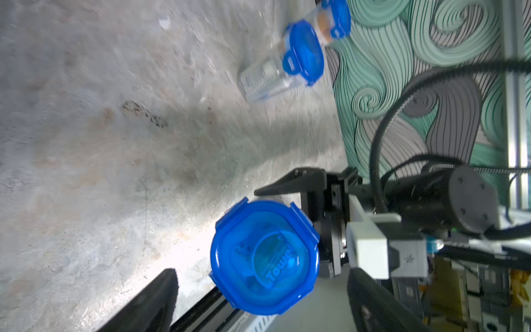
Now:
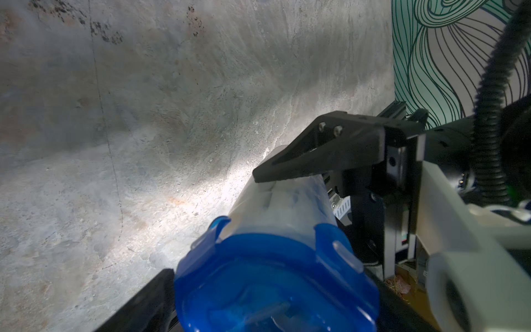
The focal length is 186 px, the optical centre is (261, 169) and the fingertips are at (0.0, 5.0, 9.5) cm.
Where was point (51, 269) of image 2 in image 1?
[85, 289]
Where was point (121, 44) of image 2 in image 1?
[166, 127]
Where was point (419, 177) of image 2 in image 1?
[348, 203]
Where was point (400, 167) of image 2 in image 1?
[338, 197]
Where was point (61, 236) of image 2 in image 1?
[99, 259]
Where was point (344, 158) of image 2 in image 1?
[306, 184]
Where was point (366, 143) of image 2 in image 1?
[317, 177]
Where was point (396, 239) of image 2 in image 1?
[339, 244]
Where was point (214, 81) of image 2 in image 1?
[220, 150]
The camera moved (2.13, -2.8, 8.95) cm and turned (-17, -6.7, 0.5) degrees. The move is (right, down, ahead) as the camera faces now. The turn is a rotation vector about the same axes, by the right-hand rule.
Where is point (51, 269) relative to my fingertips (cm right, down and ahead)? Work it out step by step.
In image 1: (85, 289)
Lens distortion: small
With the camera's turn undone = (85, 289) rotated by (17, 6.7, -0.5) degrees = (140, 216)
Shift in x = 140 − 51 = 89 px
Pixels from centre = 140 − 261 = -121 px
Depth = (focal length × move right − pixels from centre × move ahead) / shift = (186 × 2.13 − (-121) × 8.95) / 89 = (396.18 − (-1082.95)) / 89 = 1479.13 / 89 = 16.6 cm
Right of the camera ≈ -18.8 cm
Down from the camera ≈ 8.4 cm
Offset = (right, down, depth) − fingertips = (-18.8, 8.4, 16.6) − (0.0, 5.0, 9.5) = (-18.8, 3.4, 7.1) cm
Would closing now pinch that exact spot? no
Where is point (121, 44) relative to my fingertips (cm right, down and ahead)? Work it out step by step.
In image 1: (166, 127)
Lens distortion: small
With the camera's turn undone = (166, 127) rotated by (17, 6.7, -0.5) degrees = (182, 68)
Shift in x = 182 − 121 = 61 px
Pixels from centre = 182 − 261 = -79 px
Depth = (focal length × move right − pixels from centre × move ahead) / shift = (186 × 2.13 − (-79) × 8.95) / 61 = (396.18 − (-707.05)) / 61 = 1103.23 / 61 = 18.1 cm
Right of the camera ≈ -13.7 cm
Down from the camera ≈ -11.5 cm
Offset = (right, down, depth) − fingertips = (-13.7, -11.5, 18.1) − (0.0, 5.0, 9.5) = (-13.7, -16.5, 8.6) cm
Would closing now pinch that exact spot? no
